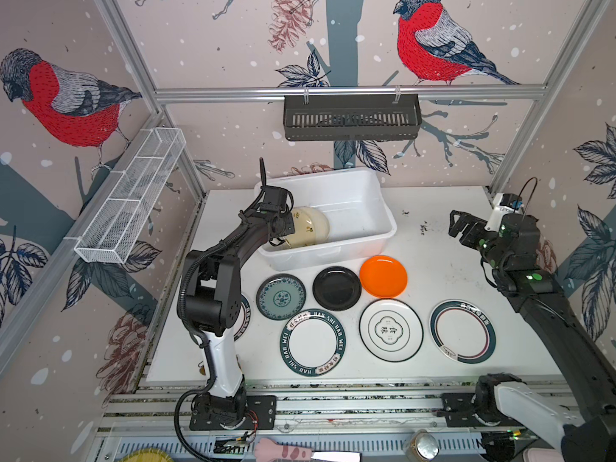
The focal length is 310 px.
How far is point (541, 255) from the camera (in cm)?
100.8
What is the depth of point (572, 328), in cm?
47.5
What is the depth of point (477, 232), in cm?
69.5
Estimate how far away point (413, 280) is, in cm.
97.8
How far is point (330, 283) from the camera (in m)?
0.973
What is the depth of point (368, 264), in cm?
100.8
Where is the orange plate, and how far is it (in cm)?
(382, 275), 97.8 cm
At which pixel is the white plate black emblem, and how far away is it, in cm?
(390, 330), 87.5 cm
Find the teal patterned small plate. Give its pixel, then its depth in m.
(289, 304), 0.928 m
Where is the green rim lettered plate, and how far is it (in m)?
(313, 337), 0.860 m
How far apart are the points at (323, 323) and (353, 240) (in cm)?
25.5
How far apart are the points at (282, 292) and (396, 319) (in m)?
0.354
